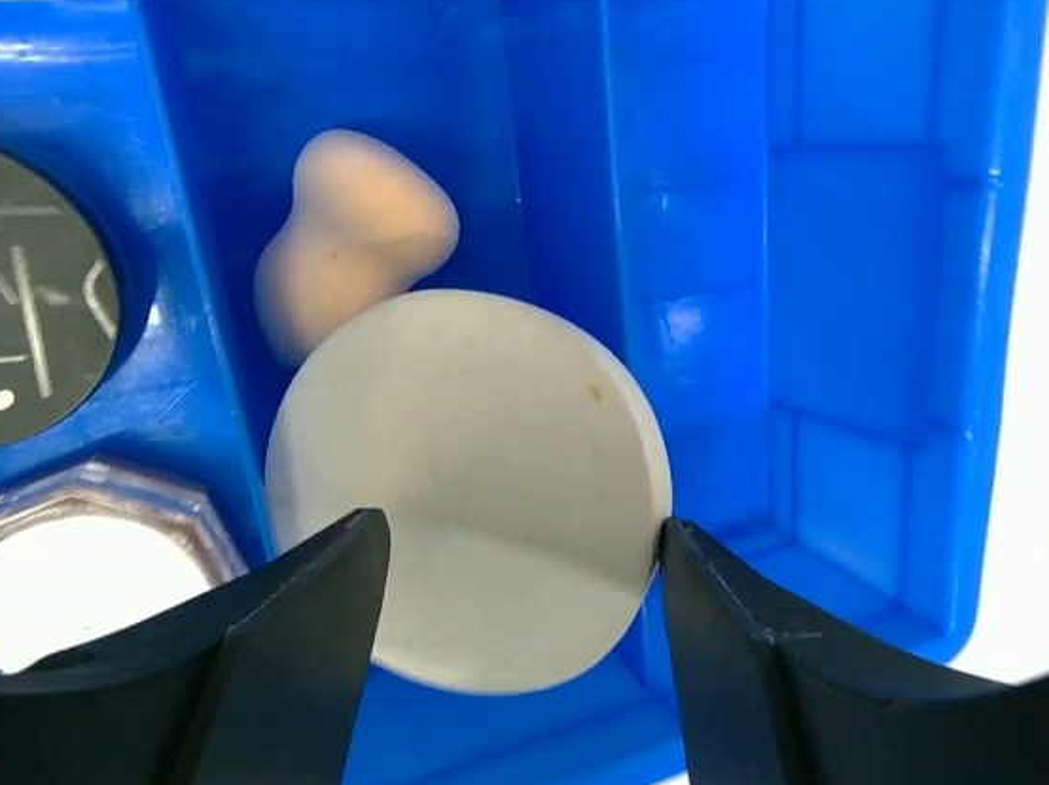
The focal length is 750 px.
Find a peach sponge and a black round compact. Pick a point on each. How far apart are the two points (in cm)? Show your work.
Peach sponge: at (351, 243), depth ≈ 16.1 cm
Black round compact: at (10, 290), depth ≈ 14.4 cm
Gap across the image ≈ 6.4 cm
Depth gap = 16.1 - 14.4 = 1.7 cm
Straight-line distance = √(gap across the image² + depth gap²) = √(6.4² + 1.7²) = 6.6 cm
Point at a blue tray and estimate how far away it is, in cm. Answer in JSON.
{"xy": [853, 366], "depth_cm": 21.6}
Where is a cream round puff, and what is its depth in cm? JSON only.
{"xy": [464, 441], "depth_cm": 15.0}
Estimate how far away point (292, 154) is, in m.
0.18
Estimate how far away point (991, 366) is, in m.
0.18
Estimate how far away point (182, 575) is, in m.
0.17
